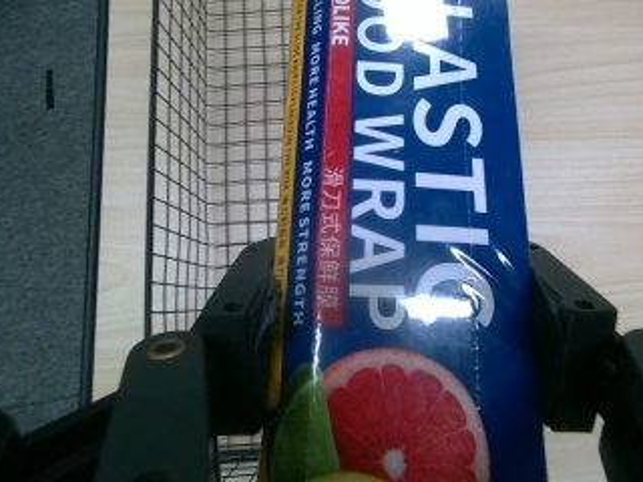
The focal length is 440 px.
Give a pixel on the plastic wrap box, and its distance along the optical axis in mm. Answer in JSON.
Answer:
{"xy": [414, 242], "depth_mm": 81}

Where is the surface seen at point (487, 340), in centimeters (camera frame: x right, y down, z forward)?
(2.9, 1.8, 7.6)

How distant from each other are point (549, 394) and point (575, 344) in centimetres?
1.1

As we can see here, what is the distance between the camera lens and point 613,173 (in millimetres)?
258

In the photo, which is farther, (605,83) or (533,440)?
(605,83)

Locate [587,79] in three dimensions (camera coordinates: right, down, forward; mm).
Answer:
(171, -104, 269)

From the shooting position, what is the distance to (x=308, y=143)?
0.291ft

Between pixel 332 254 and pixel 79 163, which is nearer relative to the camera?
pixel 332 254

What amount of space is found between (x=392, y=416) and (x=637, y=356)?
0.127 ft

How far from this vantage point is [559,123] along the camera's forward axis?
266 mm

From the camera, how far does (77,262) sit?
902mm

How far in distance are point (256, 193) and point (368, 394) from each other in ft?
0.69

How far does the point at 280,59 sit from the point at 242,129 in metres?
0.05

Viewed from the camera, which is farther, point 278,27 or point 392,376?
point 278,27

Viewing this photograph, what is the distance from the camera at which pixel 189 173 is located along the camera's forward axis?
254mm

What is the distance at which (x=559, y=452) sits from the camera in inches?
9.34

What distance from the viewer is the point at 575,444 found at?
23.7 cm

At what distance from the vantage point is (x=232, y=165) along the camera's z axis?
275 millimetres
